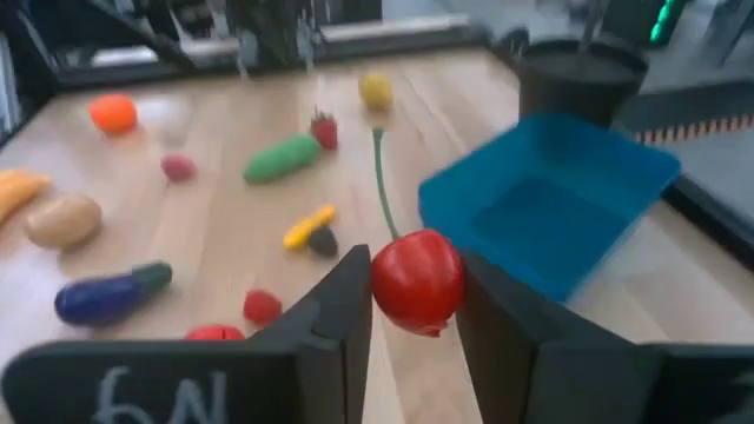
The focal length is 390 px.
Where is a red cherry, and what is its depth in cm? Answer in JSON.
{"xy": [415, 280], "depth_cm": 9.5}
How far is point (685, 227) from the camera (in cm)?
34.1
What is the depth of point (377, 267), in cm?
10.2
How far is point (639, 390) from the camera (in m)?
0.040
